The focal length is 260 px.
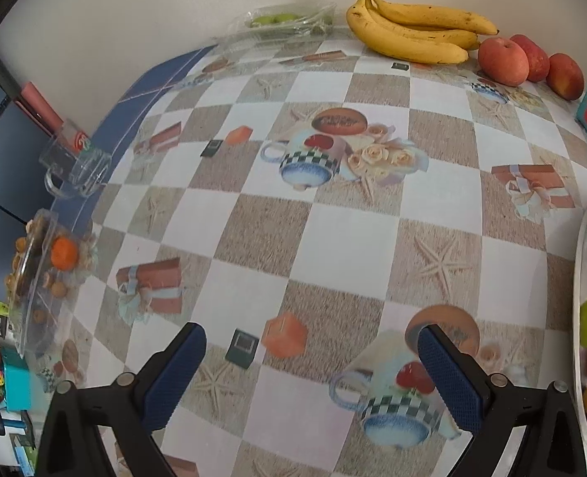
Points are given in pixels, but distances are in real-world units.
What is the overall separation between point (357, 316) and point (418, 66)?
0.297m

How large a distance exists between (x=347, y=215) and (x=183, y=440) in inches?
8.59

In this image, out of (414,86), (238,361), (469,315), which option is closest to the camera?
(469,315)

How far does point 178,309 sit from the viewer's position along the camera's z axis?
0.186 metres

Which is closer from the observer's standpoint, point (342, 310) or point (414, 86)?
point (342, 310)

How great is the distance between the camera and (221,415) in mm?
144

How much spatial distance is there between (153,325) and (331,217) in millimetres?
172

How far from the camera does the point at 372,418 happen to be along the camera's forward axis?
0.397 ft

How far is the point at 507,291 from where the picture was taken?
0.128m

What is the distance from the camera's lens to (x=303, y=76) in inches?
10.41

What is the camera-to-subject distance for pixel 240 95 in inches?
10.93

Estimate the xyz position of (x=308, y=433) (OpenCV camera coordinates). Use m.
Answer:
(0.007, 0.122, 0.127)

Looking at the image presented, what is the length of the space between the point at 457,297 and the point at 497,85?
281mm

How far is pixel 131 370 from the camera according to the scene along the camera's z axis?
175mm

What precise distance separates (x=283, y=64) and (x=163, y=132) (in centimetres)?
18.7

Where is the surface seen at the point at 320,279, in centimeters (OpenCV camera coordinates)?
(1.8, 2.7, 16.7)

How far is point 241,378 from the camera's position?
0.152 metres

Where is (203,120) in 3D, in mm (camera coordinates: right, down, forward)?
(-112, -145, 278)

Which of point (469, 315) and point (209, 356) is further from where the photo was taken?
point (209, 356)

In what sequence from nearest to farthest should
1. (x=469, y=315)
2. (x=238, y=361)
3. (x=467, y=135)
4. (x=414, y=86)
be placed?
(x=469, y=315)
(x=238, y=361)
(x=467, y=135)
(x=414, y=86)

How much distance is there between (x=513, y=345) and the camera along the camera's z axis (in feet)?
0.367

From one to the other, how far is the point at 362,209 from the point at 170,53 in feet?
2.070

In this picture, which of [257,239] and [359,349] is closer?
[359,349]
